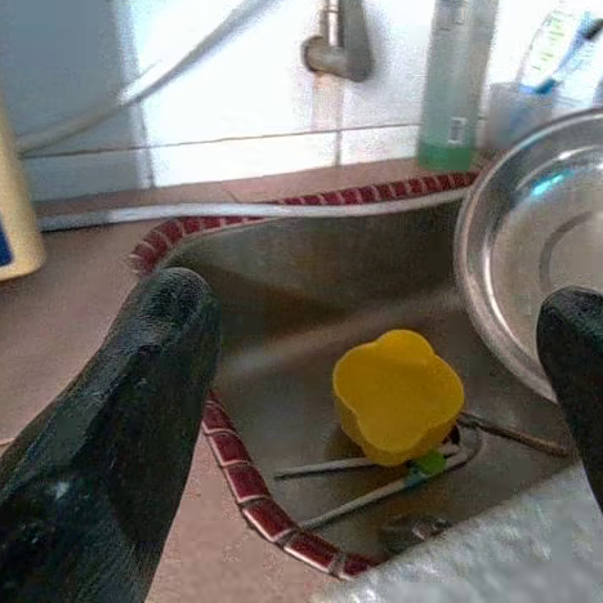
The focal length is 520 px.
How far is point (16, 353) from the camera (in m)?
0.248
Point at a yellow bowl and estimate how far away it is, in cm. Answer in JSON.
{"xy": [398, 396], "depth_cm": 39.3}
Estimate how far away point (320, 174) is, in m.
0.499
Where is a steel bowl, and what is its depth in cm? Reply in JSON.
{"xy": [593, 204], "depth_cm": 27.2}
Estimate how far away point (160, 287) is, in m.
0.091
